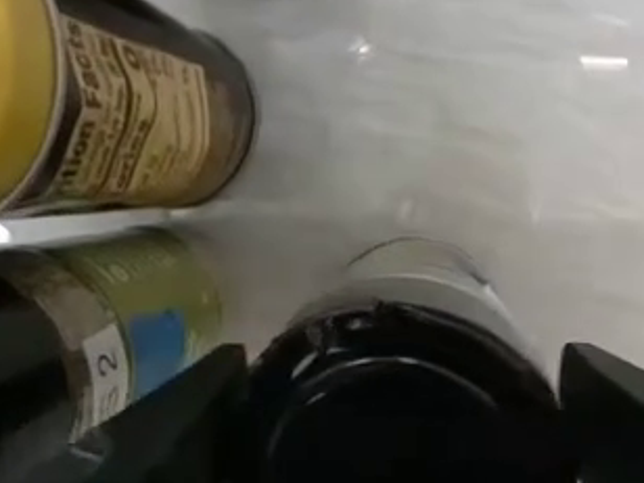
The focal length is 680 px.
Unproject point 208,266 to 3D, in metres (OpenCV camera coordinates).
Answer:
(-0.030, 0.007, 0.184)

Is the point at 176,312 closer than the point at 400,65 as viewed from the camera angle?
Yes

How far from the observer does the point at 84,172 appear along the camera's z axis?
0.108 metres

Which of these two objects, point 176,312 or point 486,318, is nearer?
point 486,318

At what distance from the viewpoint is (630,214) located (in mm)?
172

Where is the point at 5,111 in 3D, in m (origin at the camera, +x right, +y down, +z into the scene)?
(-0.039, -0.016, 0.086)

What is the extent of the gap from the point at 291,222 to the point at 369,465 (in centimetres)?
11.6

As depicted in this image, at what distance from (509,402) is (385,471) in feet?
0.055

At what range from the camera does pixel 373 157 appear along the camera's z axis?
0.185 meters

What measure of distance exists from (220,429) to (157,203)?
8.4 cm

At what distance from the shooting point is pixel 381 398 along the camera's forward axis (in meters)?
0.080

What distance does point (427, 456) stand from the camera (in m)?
0.079

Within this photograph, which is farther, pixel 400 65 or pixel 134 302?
pixel 400 65

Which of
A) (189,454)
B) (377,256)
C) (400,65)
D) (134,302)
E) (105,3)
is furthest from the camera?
(400,65)

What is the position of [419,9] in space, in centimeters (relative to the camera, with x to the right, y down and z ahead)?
(2.6, -6.1, 17.9)

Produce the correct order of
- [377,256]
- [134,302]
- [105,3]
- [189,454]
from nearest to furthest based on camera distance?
1. [189,454]
2. [105,3]
3. [134,302]
4. [377,256]

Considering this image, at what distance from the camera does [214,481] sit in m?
0.084

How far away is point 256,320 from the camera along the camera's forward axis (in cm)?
19.6

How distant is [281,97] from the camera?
18.9 cm

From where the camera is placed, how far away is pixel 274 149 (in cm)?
19.0

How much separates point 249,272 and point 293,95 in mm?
51

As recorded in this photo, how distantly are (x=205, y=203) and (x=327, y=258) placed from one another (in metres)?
0.038

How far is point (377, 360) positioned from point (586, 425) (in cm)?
3.6
